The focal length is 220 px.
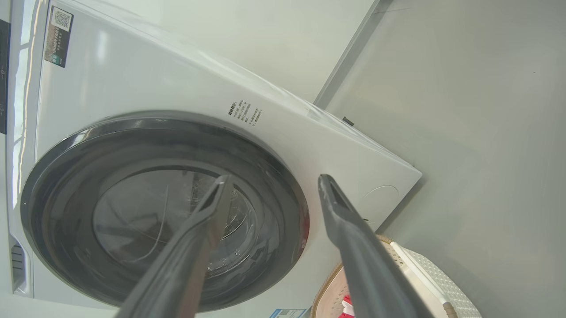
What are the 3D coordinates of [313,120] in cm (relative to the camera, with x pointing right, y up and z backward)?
(5.4, 9.9, -38.8)

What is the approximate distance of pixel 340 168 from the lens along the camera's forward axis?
448mm

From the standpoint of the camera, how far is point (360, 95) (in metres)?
0.894

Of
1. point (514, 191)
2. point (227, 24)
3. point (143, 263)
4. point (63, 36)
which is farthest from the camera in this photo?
point (227, 24)

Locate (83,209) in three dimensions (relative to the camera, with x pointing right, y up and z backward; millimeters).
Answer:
(-347, -58, -365)

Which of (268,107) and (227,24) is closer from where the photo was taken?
(268,107)

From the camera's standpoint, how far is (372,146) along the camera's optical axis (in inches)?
17.54

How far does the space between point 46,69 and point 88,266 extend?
1.192 feet

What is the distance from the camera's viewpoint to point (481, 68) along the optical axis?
0.479 metres

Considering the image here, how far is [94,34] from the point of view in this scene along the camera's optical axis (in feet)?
0.865

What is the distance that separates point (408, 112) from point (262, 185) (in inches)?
20.34

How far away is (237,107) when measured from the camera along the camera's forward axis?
346 millimetres

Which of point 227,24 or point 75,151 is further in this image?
point 227,24

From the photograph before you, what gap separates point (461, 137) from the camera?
47.7cm

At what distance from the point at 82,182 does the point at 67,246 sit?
0.482 ft

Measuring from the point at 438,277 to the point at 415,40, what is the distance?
0.728 metres

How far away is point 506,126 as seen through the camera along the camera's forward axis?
1.323 feet

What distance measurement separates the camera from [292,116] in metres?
0.374

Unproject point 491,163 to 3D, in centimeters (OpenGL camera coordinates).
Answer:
(40.7, 2.4, -40.8)

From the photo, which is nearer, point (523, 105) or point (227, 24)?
point (523, 105)

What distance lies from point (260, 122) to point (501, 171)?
0.454m

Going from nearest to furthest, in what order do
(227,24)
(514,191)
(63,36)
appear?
(63,36)
(514,191)
(227,24)

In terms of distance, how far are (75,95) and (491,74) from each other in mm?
775
